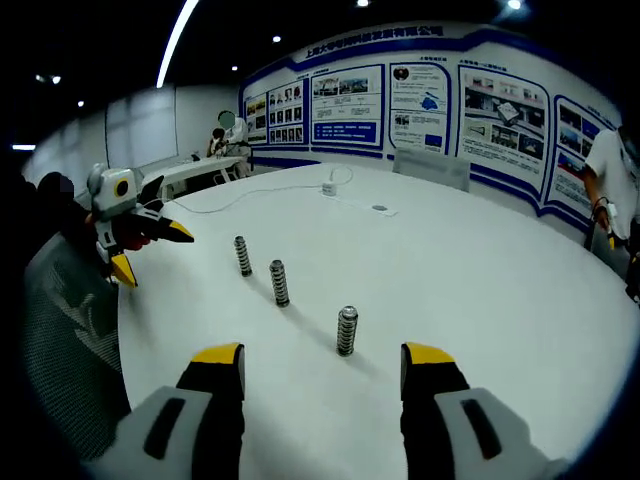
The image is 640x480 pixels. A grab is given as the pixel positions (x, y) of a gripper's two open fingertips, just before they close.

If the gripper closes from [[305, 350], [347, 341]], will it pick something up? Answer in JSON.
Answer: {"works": false, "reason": "finger_hits_object"}

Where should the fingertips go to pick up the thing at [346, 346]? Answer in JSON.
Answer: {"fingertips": [[330, 325], [362, 344]]}

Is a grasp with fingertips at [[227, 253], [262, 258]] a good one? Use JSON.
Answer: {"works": true}

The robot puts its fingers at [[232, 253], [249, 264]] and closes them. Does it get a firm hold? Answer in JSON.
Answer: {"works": true}

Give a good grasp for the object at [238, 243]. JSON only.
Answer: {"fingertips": [[231, 263], [253, 252]]}

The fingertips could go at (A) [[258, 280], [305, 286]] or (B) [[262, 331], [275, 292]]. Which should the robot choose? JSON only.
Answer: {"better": "A", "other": "misses"}

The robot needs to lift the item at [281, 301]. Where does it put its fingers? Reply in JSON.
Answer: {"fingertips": [[264, 279], [298, 290]]}

